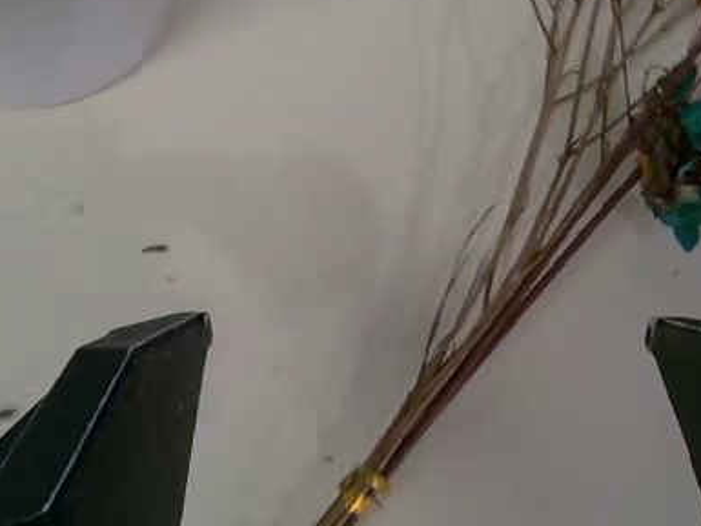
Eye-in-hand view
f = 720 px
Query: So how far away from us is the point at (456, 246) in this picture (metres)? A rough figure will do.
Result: 0.20 m
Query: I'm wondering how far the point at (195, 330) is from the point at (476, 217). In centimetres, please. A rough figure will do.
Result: 12 cm
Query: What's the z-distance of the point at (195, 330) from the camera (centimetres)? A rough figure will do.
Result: 10 cm
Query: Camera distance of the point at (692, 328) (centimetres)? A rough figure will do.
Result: 9 cm
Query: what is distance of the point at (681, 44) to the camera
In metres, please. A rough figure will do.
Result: 0.22 m
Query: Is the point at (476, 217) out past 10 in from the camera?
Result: nope
